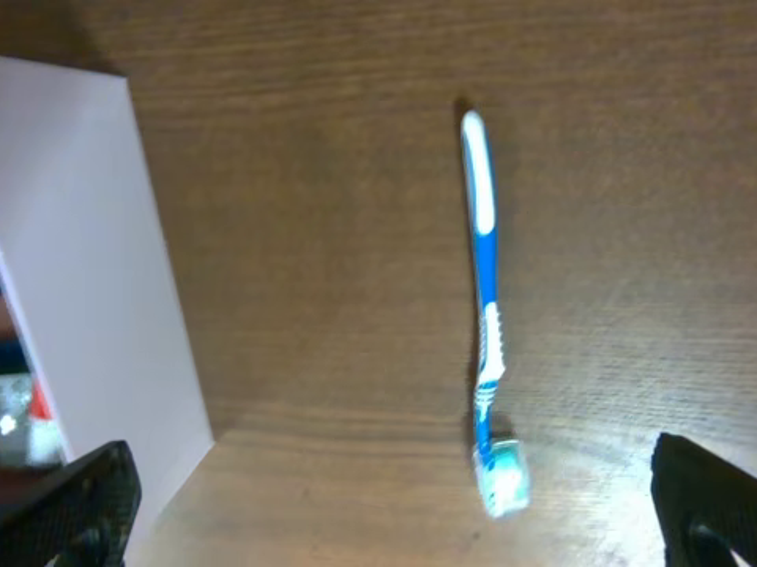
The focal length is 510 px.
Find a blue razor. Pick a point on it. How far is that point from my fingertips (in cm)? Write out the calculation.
Where the fingertips would meet: pixel (379, 469), depth ≈ 9.5 cm
Blue razor: pixel (499, 457), depth ≈ 24.6 cm
Ahead = object depth - fingertip depth = 24.6 - 9.5 = 15.1 cm
Right of the fingertips ≈ 5.7 cm
Down from the fingertips ≈ 5.0 cm
Total distance = √(ahead² + right² + down²) = √(15.1² + 5.7² + 5.0²) = 16.9 cm
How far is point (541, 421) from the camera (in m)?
0.25
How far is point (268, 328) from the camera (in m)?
0.26
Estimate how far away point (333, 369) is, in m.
0.26
